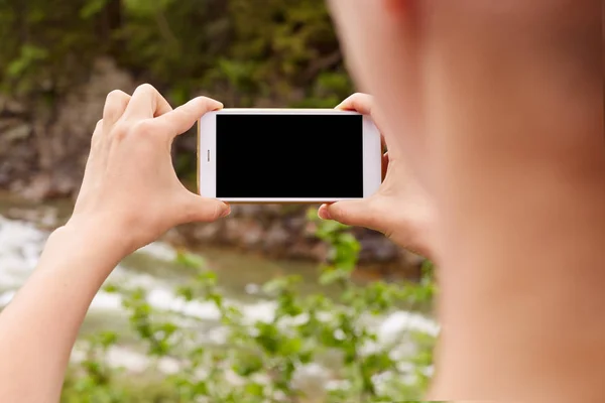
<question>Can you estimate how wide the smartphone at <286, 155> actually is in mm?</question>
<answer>approximately 71 millimeters</answer>
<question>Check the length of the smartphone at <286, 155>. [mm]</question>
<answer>approximately 141 millimeters</answer>
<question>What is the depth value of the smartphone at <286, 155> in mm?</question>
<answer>approximately 830 millimeters</answer>
